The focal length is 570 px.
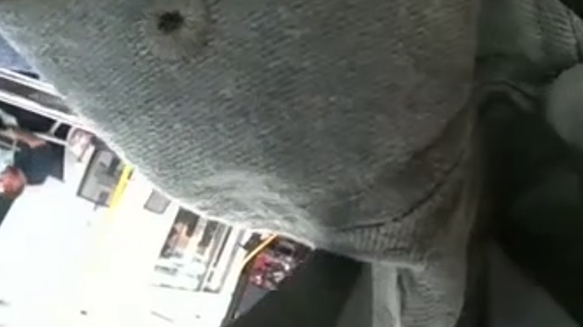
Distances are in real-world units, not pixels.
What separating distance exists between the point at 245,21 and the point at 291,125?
0.64 inches

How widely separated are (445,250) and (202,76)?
46mm

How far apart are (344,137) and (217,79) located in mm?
20

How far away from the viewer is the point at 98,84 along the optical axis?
0.090m

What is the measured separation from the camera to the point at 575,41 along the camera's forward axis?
8.9 centimetres

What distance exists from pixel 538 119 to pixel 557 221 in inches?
0.74

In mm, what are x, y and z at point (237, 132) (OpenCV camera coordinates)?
(-8, -5, 87)

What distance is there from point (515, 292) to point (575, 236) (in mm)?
24

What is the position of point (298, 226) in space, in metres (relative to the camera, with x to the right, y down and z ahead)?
(0.001, 0.010, 0.094)

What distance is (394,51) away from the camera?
0.082 m

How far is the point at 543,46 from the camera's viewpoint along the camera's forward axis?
0.090m

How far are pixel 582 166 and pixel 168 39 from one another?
2.88 inches

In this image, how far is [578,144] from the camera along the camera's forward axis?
9.4 centimetres

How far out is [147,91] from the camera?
0.088 m

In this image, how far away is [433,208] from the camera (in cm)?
8.6

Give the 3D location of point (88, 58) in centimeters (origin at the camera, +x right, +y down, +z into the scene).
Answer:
(-3.0, -1.6, 8.9)

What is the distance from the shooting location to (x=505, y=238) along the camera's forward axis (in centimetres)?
9.5

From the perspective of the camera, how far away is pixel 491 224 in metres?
0.097
